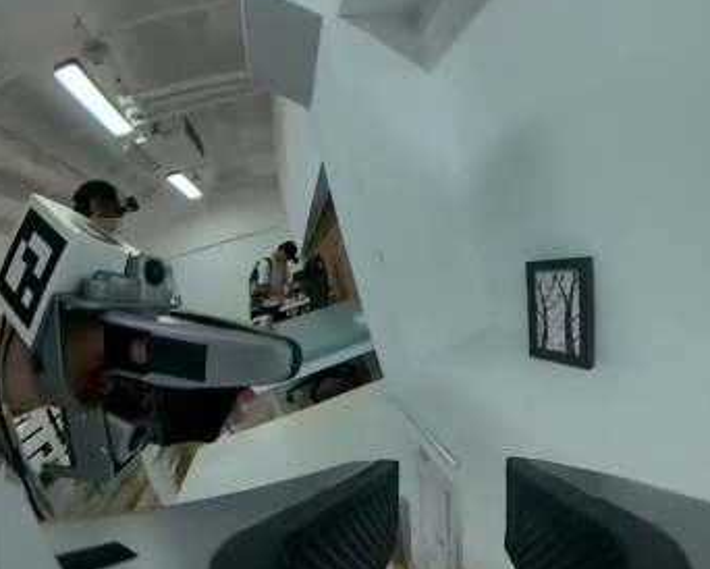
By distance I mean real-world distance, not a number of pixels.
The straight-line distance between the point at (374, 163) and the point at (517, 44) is 31 centimetres.
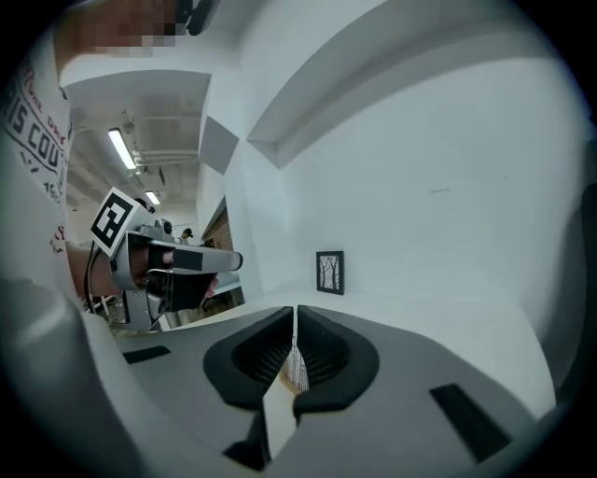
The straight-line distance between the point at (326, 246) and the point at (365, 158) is 33 centimetres.
